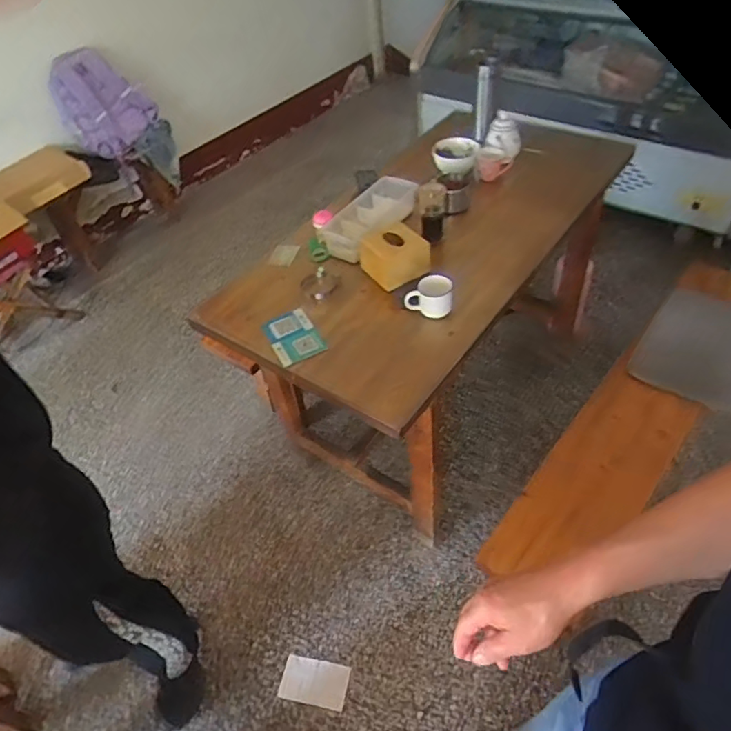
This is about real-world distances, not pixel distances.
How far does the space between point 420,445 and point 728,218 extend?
174.9 centimetres

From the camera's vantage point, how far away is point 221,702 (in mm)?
1370

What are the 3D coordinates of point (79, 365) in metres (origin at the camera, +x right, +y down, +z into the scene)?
(-1.127, 0.001, 2.188)

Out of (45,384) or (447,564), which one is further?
(45,384)

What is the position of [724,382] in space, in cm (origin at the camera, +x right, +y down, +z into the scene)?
(86.9, 4.1, 134.3)

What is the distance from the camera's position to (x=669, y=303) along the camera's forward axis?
4.911 ft

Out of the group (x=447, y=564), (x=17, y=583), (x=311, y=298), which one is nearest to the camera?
(x=17, y=583)

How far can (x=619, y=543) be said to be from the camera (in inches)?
19.67

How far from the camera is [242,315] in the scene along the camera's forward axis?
4.238 feet

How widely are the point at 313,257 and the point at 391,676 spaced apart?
3.444 ft

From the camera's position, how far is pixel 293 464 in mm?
1812

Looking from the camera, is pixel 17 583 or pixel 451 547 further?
pixel 451 547

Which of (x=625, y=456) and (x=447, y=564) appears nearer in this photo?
(x=625, y=456)

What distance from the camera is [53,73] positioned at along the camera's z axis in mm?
2276

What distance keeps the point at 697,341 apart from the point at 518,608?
117.8 cm

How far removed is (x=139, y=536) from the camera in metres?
1.69

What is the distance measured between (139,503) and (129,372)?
64.8cm

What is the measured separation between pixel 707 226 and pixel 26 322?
2.81 m

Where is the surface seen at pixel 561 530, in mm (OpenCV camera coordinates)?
(410, 345, 1161)

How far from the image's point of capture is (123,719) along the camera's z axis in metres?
1.35

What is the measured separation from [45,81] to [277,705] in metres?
2.49

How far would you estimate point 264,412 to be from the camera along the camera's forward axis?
1.97 m

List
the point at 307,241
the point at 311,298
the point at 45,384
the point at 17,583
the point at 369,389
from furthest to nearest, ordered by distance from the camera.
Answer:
the point at 45,384 > the point at 307,241 > the point at 311,298 > the point at 369,389 > the point at 17,583
